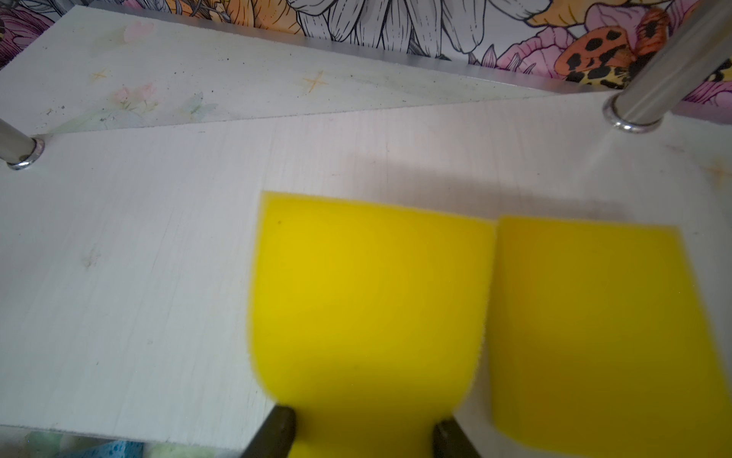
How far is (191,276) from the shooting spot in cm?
15.7

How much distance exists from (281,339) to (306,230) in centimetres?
3.0

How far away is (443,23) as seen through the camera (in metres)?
0.285

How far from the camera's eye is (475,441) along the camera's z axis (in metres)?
0.111

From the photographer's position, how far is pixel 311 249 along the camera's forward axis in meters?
0.074

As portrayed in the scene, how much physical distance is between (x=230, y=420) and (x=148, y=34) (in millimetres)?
526

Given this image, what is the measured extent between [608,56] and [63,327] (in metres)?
0.485

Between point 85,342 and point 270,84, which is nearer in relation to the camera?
point 85,342

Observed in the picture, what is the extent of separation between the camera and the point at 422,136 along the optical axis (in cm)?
17.4

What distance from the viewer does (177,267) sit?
0.527ft

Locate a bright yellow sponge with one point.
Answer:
(367, 297)

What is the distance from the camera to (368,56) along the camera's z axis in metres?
0.327

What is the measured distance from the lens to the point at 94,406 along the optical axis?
0.136 m

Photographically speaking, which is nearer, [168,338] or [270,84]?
[168,338]

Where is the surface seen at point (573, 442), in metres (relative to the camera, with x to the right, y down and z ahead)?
(0.074, 0.064, 0.088)

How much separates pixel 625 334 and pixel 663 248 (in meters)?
0.041

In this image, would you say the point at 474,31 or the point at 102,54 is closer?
the point at 474,31

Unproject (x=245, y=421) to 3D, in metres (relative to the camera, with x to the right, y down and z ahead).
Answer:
(-0.055, 0.081, 0.125)
